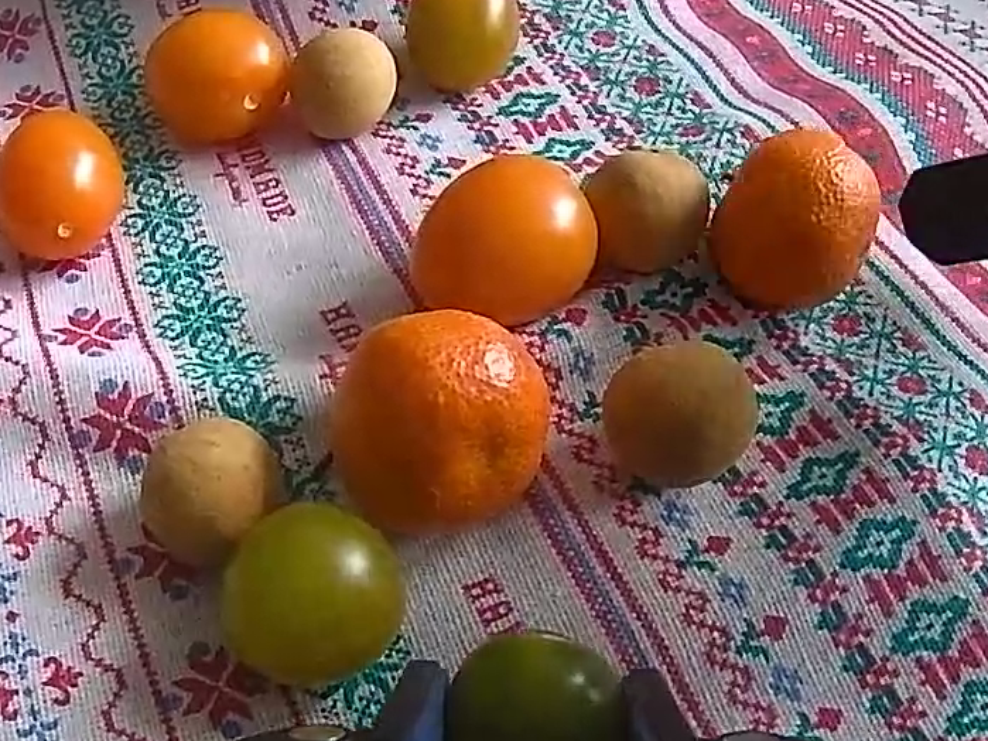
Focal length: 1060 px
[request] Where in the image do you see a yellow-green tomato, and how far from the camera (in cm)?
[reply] (310,590), 16 cm
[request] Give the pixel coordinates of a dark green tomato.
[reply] (539,716)
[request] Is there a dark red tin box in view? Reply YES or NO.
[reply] NO.
